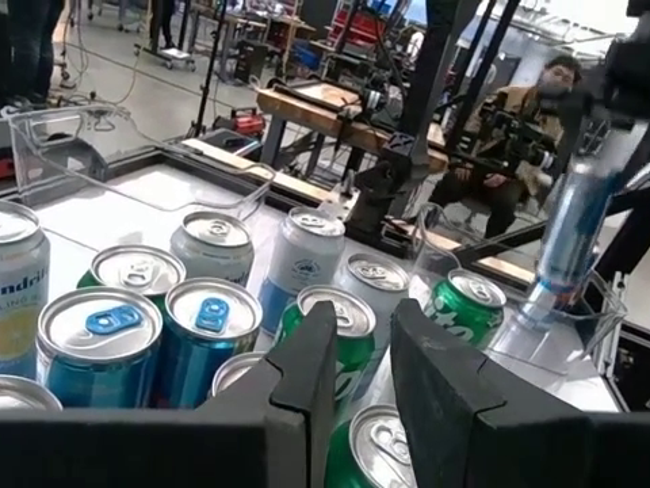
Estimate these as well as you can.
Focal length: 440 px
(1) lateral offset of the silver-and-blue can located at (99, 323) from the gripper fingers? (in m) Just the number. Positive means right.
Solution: -0.118
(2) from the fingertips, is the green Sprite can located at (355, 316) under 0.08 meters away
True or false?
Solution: False.
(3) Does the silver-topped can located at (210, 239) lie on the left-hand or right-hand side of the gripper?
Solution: left
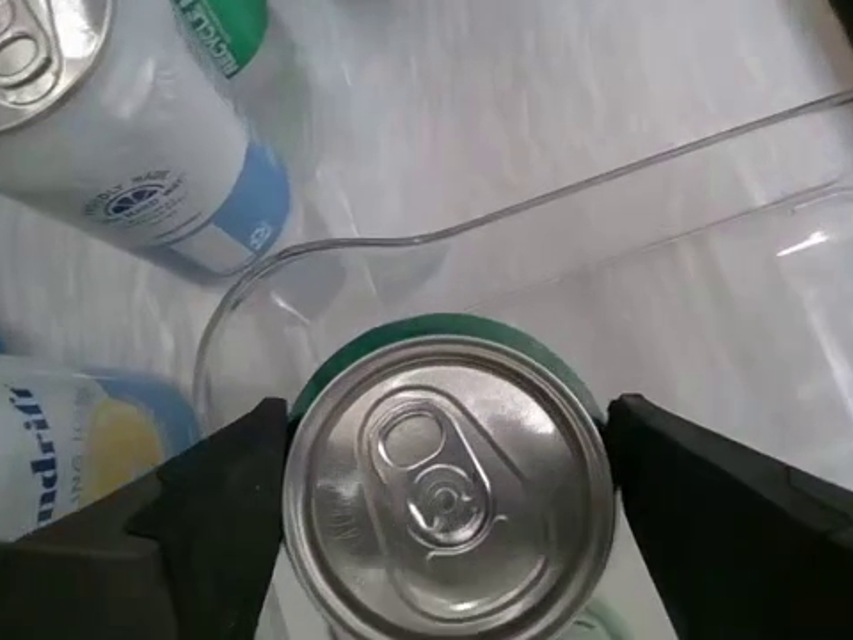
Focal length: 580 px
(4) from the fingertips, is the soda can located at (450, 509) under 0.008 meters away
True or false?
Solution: False.
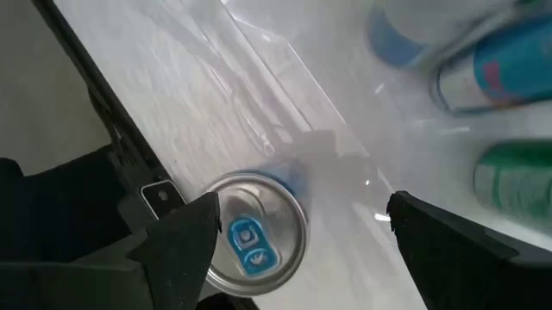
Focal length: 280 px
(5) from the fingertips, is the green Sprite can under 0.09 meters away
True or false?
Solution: False.
